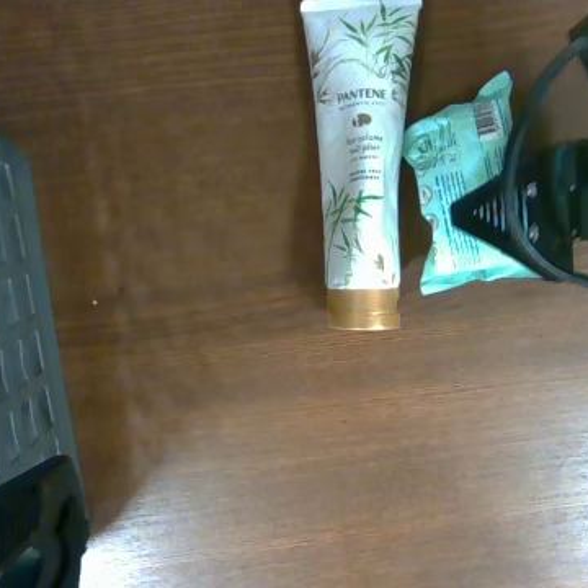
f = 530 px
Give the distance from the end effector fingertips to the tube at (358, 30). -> The gap from the gripper tips to the tube at (358, 30) is around 310mm.
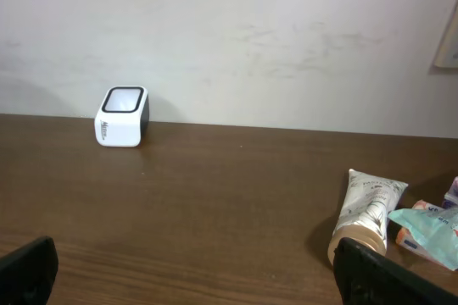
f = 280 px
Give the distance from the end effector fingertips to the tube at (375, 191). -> The gap from the gripper tips to the tube at (375, 191) is around 346mm.
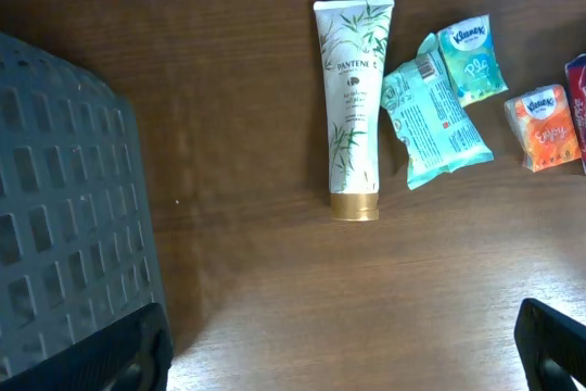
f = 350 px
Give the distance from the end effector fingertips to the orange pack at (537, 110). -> The gap from the gripper tips to the orange pack at (537, 110) is around 327mm.
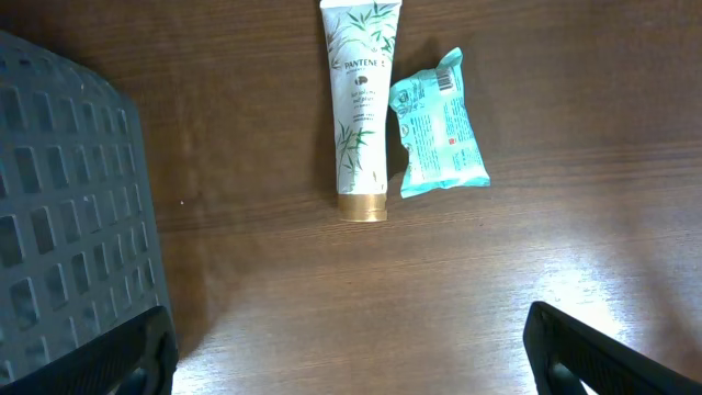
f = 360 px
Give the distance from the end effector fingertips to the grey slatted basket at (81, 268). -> The gap from the gripper tips to the grey slatted basket at (81, 268) is around 238mm.
